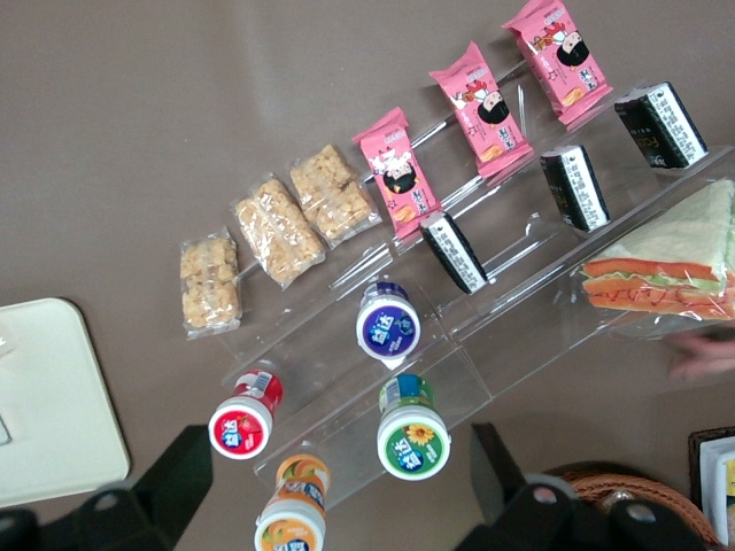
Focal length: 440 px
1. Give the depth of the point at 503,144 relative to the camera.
44.9 cm
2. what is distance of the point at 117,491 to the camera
9.9 cm
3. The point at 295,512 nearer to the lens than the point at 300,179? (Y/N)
Y
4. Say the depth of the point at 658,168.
41.1 cm
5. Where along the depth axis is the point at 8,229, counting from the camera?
53.4 cm
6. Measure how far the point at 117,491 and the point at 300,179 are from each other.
42.6 cm
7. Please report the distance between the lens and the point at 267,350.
55.9 cm
